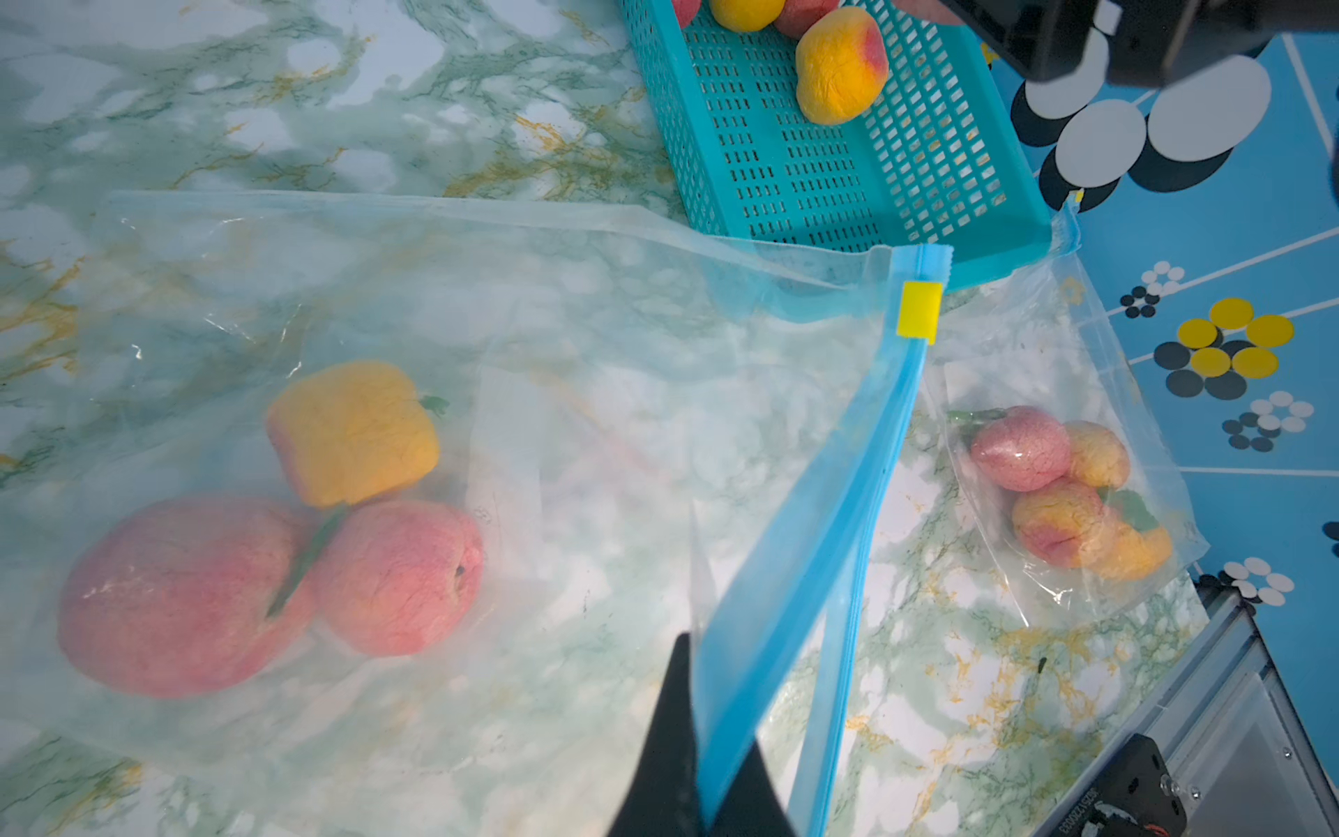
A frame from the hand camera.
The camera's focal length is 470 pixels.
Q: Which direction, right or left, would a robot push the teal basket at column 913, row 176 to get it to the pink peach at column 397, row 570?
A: left
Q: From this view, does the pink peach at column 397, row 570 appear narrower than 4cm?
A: no
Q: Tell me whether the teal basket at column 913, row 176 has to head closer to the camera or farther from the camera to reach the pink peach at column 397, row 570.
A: closer
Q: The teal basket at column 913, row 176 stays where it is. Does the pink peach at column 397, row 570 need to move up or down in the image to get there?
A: up
